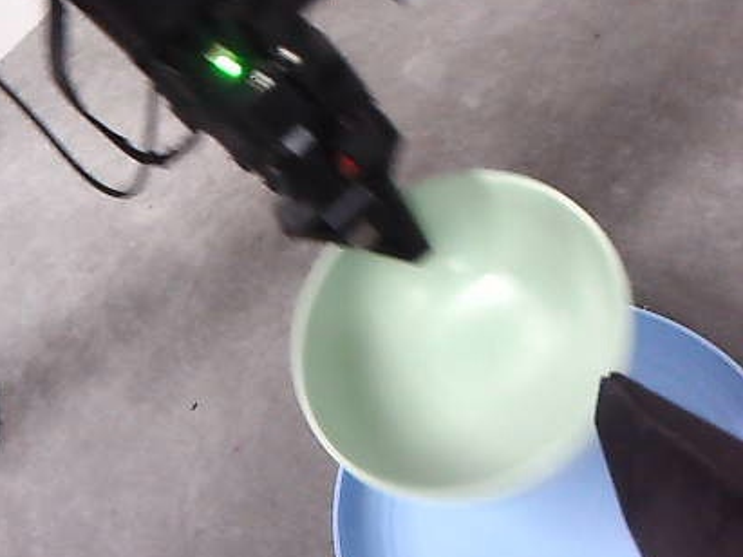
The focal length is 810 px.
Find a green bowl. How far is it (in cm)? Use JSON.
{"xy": [449, 369], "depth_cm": 34.3}
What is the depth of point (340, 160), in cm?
30.5
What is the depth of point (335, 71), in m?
0.290
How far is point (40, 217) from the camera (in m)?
0.665
